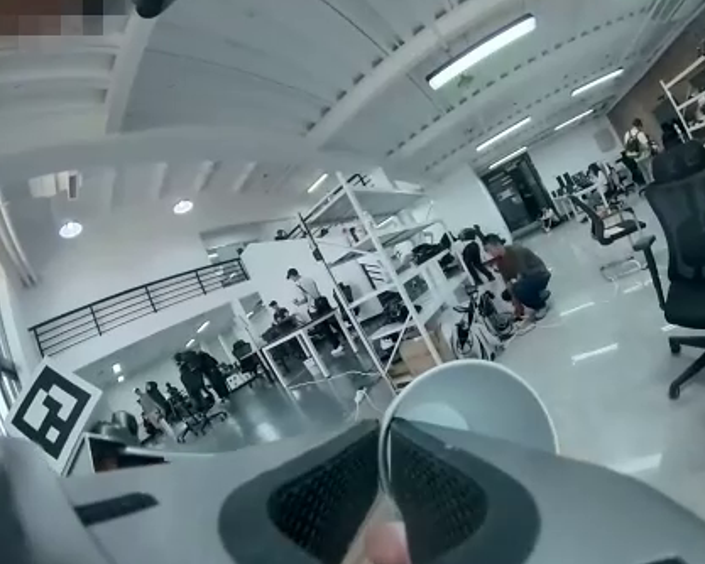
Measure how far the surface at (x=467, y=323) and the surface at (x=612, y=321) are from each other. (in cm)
122cm
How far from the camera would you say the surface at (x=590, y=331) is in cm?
140cm
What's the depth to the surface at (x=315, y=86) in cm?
206cm
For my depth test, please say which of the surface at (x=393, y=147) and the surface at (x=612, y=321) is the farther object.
the surface at (x=393, y=147)
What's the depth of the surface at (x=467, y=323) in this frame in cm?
217cm
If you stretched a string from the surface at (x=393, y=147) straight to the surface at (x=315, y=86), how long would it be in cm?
218cm
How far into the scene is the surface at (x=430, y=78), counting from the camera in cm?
198cm
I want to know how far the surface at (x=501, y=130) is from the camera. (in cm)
405cm
